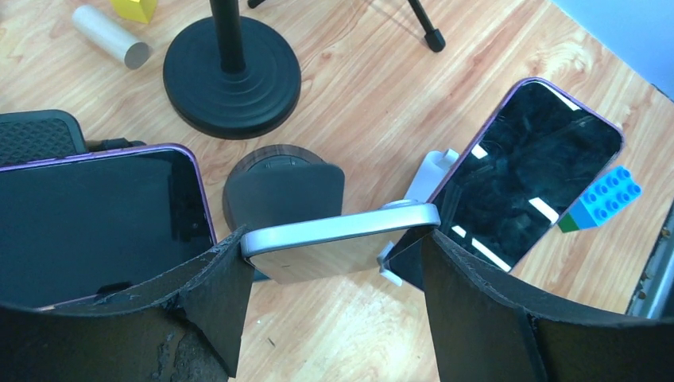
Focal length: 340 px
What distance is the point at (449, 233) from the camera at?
Maybe 21.6 cm.
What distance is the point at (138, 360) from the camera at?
Maybe 6.1 cm.
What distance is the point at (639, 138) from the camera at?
Maybe 37.7 cm.
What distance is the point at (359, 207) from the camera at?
Maybe 29.2 cm.
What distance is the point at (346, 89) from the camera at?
Maybe 31.8 cm.
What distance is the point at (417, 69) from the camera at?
Maybe 34.0 cm.
